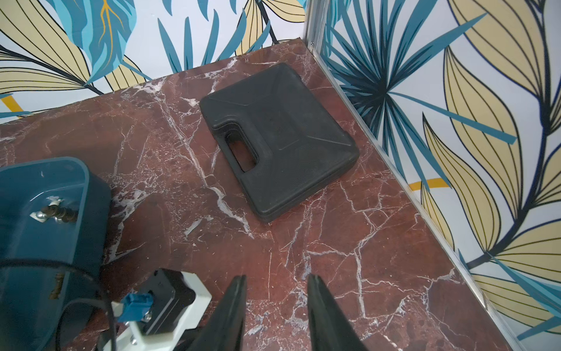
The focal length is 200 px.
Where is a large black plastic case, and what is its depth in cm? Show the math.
Position in the image: (266, 111)
Opposite edges: (229, 163), (327, 112)
Apparent span = sqrt((327 - 229)^2 + (163 - 112)^2) = 110 px
Real span ≈ 18.3 cm
Depth = focal length * real span / apparent span = 200 * 18.3 / 110 = 33.3 cm
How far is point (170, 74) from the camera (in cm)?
46.0
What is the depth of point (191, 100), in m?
0.431
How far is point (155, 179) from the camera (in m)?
0.357
